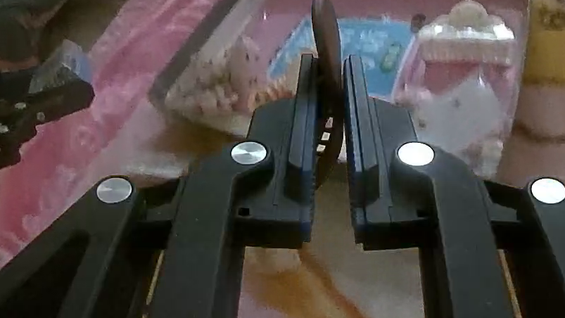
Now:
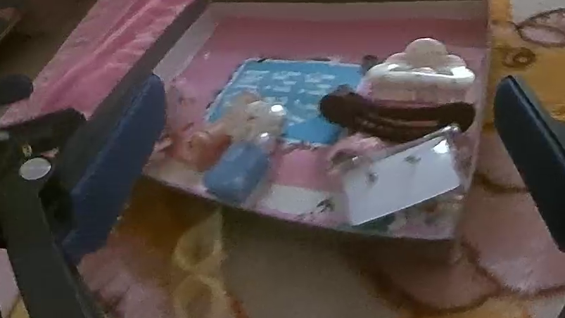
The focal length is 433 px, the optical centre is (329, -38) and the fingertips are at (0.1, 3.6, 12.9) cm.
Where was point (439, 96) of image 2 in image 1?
[482, 54]
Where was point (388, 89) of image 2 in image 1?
[435, 49]
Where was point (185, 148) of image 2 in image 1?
[251, 102]
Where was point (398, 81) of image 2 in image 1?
[445, 41]
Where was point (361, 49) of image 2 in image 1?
[410, 9]
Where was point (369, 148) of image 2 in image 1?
[419, 100]
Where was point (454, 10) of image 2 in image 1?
out of view
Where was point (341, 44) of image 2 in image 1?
[392, 4]
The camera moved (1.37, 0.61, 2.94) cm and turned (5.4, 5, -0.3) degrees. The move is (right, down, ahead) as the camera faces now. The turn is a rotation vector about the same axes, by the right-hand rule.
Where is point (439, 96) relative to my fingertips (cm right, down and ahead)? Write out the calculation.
In image 1: (482, 54)
Lens distortion: small
With the camera's turn undone = (482, 54) rotated by (-5.4, -5, 0.3) degrees = (443, 95)
Shift in x = 443 - 439 = 4 px, too small to triangulate
Depth ~ 28.3 cm
Right of the camera ~ 7.6 cm
Down from the camera ~ 9.3 cm
Offset = (right, down, depth) - fingertips = (7.6, 9.3, 28.3) - (0.1, 3.6, 12.9) = (7.5, 5.7, 15.4) cm
Between the fingers? no
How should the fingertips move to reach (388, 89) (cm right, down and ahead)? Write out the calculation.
In image 1: (435, 49)
Lens distortion: too large to triangulate
Depth ~ 29.6 cm
Right of the camera ~ 4.2 cm
Down from the camera ~ 9.1 cm
Offset = (right, down, depth) - fingertips = (4.2, 9.1, 29.6) - (0.1, 3.6, 12.9) = (4.1, 5.5, 16.7) cm
Between the fingers? no
